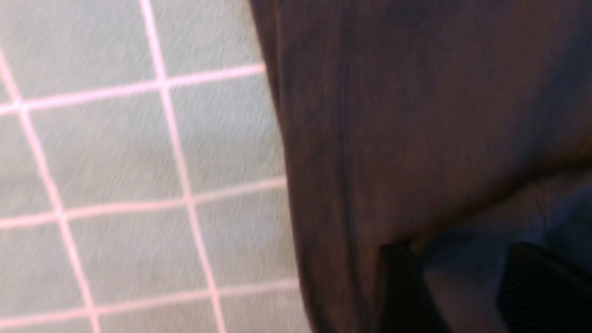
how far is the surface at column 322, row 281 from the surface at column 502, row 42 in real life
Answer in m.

0.105 m

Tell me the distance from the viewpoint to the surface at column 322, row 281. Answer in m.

0.161 m

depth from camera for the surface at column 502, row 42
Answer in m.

0.136 m

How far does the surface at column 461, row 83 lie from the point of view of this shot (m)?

0.140 m

